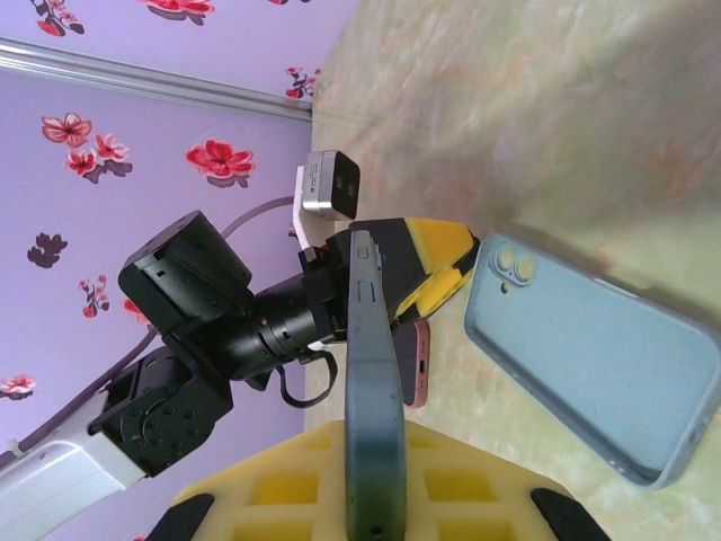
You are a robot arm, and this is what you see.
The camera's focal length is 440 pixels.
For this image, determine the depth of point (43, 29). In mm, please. 640
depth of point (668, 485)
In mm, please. 179
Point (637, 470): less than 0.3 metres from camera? Yep
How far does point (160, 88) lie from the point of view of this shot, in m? 0.742
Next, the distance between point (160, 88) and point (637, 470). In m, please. 0.825
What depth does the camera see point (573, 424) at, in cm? 21.9
